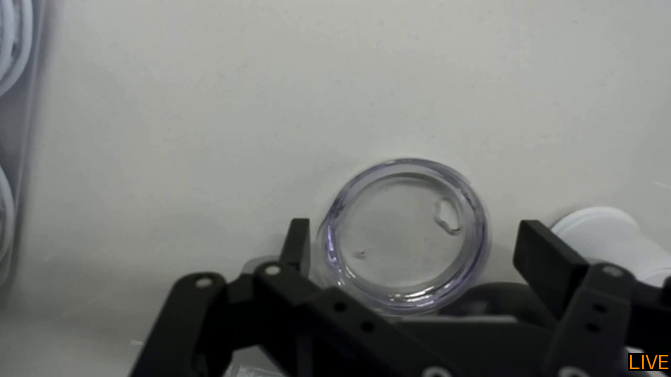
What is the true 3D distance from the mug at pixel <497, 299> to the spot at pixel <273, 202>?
0.117 metres
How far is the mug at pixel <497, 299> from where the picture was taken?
0.185 metres
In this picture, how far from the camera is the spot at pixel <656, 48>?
0.168 metres
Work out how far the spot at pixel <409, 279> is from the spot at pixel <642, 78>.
0.140 metres
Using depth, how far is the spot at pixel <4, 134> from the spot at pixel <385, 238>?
0.180 metres
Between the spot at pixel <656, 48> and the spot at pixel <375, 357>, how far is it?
0.188 metres
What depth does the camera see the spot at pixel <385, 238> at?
0.191 metres
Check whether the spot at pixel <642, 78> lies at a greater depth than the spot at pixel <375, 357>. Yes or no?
yes
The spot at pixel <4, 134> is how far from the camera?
0.172 metres
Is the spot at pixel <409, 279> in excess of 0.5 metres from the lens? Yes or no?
no
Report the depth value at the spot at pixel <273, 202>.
0.185 metres
